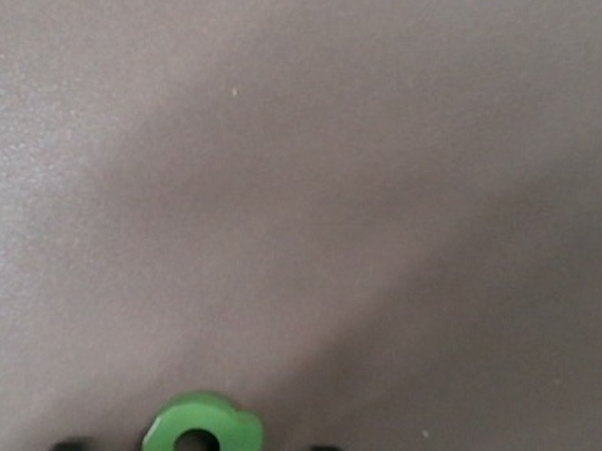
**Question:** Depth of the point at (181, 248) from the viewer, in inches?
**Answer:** 6.0 in

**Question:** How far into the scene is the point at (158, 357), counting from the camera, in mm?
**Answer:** 153 mm

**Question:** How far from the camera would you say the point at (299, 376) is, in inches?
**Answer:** 6.2 in

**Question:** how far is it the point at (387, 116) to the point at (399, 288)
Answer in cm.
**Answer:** 3.9 cm

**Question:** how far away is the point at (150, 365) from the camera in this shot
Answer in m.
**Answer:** 0.153 m

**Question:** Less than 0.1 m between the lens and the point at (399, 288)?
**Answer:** no

